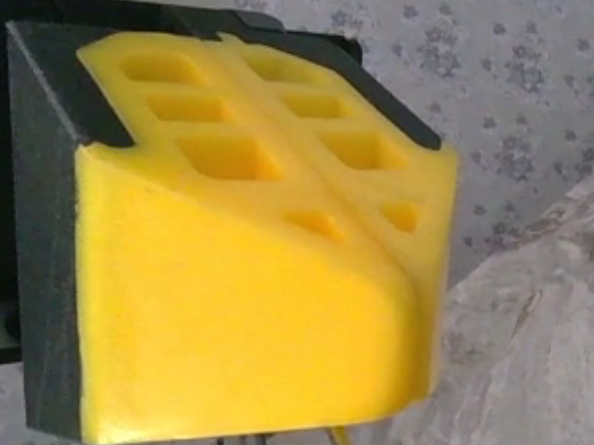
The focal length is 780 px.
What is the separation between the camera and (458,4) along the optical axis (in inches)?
26.84

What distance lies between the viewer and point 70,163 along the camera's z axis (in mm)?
82

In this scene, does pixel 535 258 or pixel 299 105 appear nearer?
pixel 299 105

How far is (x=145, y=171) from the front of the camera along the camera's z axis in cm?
7.9

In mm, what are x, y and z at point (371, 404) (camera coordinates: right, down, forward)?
(8, 18, 77)

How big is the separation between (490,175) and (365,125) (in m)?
0.652

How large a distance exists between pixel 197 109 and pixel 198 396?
0.114 feet

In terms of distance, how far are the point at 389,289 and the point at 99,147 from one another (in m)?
0.032

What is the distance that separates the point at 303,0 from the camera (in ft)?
2.188

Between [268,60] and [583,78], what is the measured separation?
0.670m

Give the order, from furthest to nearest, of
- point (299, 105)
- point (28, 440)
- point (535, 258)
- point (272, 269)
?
point (28, 440), point (535, 258), point (299, 105), point (272, 269)

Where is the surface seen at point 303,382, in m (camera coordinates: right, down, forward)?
(0.001, 0.016, 0.078)

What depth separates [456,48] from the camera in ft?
2.271

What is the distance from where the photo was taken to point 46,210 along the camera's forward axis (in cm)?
9.1

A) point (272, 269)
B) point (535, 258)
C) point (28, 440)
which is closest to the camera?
point (272, 269)

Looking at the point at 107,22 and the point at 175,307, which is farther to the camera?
the point at 107,22

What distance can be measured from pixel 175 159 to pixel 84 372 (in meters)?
0.024

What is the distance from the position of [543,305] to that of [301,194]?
1.749 ft

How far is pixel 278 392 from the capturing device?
0.260 ft

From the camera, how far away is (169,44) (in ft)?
0.353

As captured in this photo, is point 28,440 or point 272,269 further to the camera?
point 28,440

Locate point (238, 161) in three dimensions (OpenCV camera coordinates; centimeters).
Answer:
(-0.6, -0.7, 8.9)

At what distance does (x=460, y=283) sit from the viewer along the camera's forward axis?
0.695 metres
